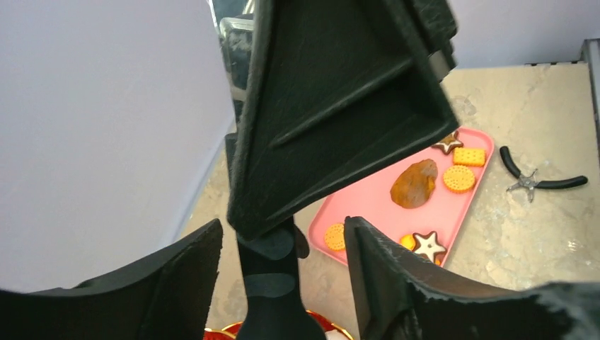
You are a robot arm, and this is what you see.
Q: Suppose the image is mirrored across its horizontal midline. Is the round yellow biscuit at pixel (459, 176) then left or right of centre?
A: right
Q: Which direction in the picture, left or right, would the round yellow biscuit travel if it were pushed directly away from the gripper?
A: right
